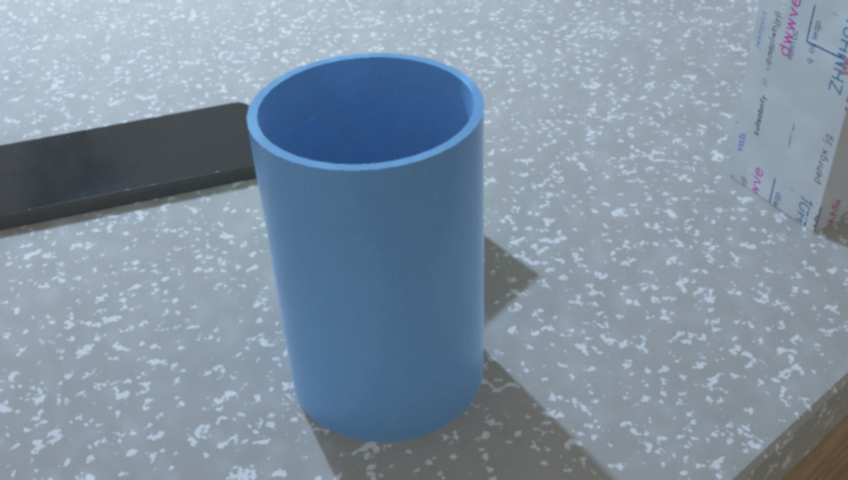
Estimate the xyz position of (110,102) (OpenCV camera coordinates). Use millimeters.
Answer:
(-177, -78, 524)

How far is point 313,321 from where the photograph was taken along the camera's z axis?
0.966 ft

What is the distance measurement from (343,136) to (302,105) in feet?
0.07

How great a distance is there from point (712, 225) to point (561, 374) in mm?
118

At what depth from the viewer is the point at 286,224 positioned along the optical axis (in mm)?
275

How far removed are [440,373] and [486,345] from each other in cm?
5.1

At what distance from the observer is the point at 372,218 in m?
0.26

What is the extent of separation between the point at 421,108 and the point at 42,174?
0.756 ft

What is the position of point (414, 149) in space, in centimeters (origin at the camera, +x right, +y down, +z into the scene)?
(-0.3, -3.2, 32.6)

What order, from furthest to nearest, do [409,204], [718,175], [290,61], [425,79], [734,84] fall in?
[290,61], [734,84], [718,175], [425,79], [409,204]

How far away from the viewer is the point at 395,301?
0.927ft

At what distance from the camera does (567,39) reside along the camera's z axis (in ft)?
1.86

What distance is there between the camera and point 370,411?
31.2cm

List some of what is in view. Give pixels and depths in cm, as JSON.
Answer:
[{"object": "mug", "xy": [376, 238], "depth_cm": 26.7}]

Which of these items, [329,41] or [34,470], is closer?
[34,470]

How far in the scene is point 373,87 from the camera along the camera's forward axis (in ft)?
1.03

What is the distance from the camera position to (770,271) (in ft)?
1.26

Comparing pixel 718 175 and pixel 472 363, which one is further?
pixel 718 175
